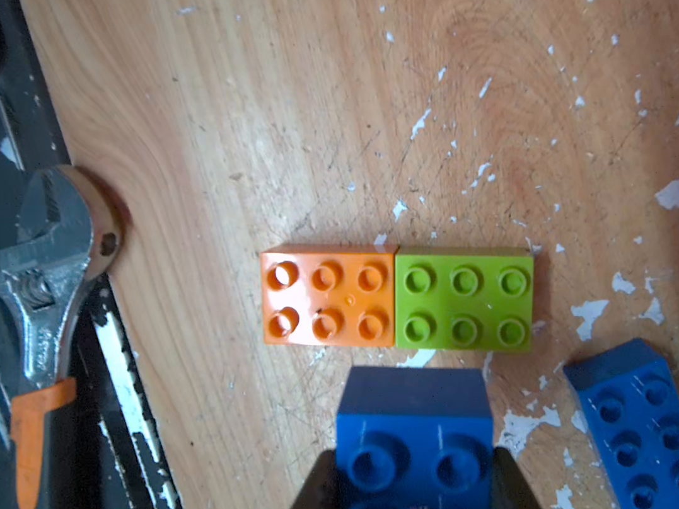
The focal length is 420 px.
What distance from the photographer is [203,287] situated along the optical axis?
18.8 cm

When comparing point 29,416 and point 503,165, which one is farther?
point 29,416

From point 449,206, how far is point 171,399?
0.459ft

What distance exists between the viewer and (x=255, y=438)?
0.19 m

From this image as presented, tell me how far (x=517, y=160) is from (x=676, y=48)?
0.07m

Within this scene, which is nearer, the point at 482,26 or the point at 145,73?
the point at 482,26

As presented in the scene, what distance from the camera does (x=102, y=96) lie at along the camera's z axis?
187 millimetres

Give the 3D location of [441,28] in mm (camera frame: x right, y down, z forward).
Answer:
(38, -79, 150)

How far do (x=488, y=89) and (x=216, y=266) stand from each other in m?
0.13

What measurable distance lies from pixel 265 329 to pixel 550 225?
112 mm

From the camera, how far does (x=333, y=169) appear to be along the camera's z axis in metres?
0.17

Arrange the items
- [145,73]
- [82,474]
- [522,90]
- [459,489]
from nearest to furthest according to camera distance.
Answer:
1. [459,489]
2. [522,90]
3. [145,73]
4. [82,474]

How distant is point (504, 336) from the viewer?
0.14 meters

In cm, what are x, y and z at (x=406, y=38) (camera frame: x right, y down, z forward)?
(2.5, -7.6, 15.4)

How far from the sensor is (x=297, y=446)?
0.618ft

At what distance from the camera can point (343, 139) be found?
165 millimetres

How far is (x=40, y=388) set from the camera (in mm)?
198

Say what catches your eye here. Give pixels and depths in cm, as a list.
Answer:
- lime brick (462,298): 14.4 cm
- blue lego brick (413,424): 8.4 cm
- orange brick (327,295): 15.6 cm
